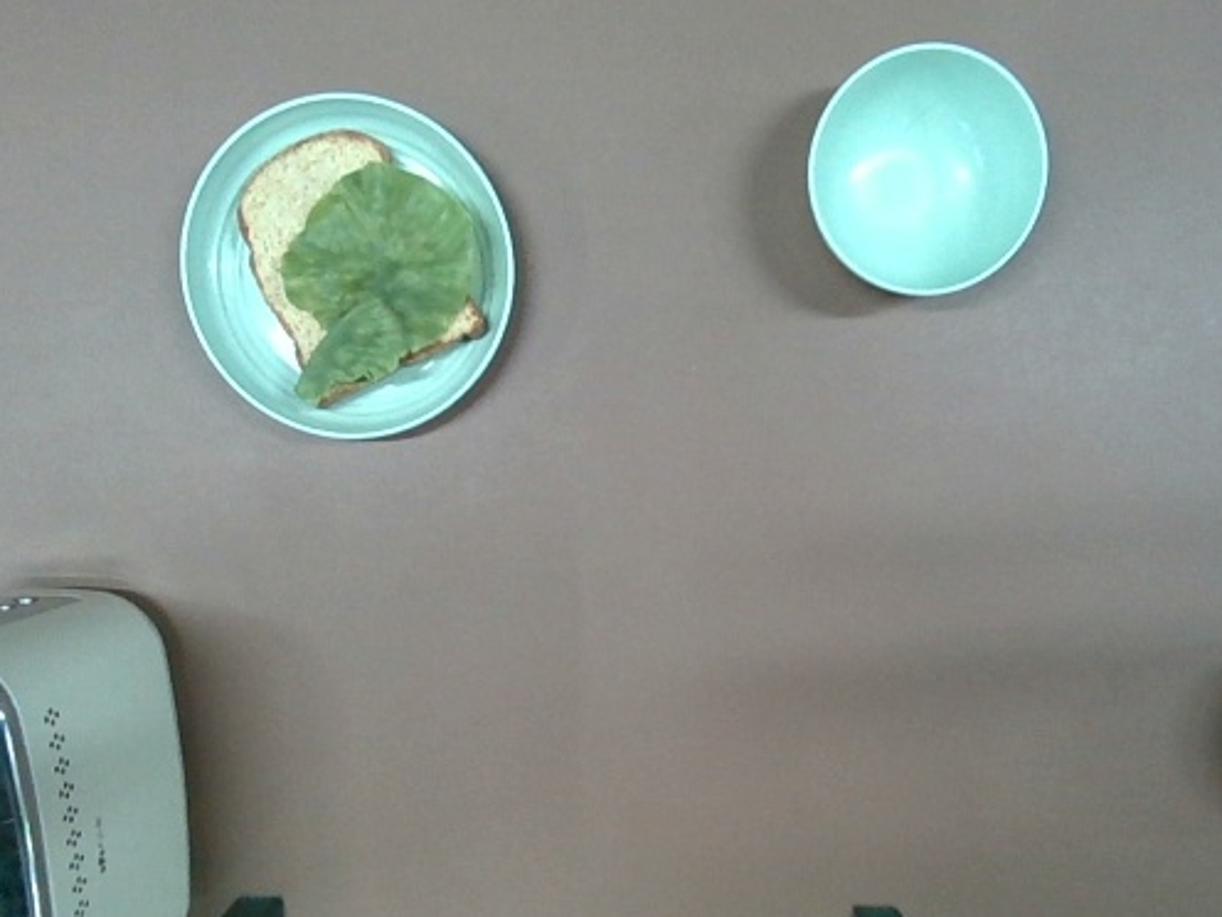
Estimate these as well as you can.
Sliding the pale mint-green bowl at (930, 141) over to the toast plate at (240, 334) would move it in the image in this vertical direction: down.
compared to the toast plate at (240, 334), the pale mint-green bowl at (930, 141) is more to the right in this shot.
